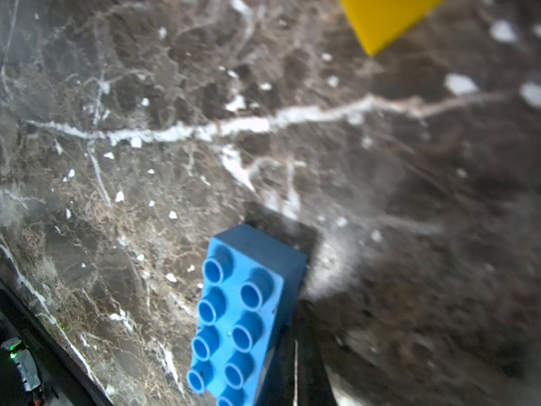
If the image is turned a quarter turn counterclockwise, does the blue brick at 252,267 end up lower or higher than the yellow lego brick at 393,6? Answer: lower
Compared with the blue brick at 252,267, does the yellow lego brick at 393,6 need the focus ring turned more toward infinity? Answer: no
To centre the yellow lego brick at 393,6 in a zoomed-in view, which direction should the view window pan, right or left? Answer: right
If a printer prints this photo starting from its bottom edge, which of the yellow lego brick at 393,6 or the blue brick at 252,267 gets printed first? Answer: the blue brick
